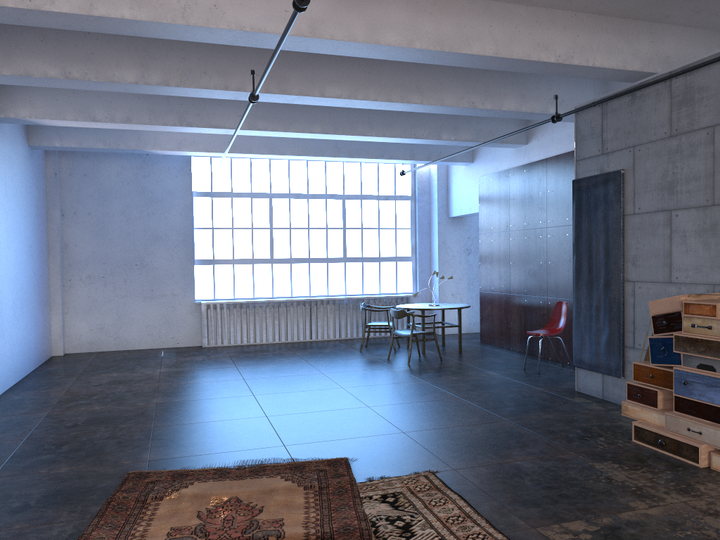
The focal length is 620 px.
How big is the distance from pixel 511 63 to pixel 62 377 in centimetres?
734

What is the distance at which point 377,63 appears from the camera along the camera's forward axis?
7.31 m

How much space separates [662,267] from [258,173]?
8534mm

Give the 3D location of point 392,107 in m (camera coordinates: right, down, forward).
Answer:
(0.07, -2.15, 7.61)

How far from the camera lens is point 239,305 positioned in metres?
12.1

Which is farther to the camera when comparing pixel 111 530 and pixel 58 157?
pixel 58 157

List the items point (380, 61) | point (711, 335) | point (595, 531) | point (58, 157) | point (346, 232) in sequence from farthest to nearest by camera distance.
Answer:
point (346, 232), point (58, 157), point (380, 61), point (711, 335), point (595, 531)

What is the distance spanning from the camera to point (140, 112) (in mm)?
8335

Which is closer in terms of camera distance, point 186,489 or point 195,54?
point 186,489

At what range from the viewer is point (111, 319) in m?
11.6

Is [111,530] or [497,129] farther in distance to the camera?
[497,129]

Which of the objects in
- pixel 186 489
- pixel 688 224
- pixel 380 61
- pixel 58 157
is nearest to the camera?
pixel 186 489

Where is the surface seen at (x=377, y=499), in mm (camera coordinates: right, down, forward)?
(-55, 1419, 4092)

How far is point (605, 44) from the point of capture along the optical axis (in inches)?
242

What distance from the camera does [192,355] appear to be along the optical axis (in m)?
10.9

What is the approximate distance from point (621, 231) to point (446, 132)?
3.99m

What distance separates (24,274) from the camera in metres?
9.16

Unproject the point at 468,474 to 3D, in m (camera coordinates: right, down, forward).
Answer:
(0.61, 1.41, 4.59)

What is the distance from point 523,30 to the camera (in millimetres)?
5855

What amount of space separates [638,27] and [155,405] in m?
6.55

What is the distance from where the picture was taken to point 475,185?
12.0 metres

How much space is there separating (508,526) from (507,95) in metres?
5.71

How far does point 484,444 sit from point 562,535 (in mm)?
1780
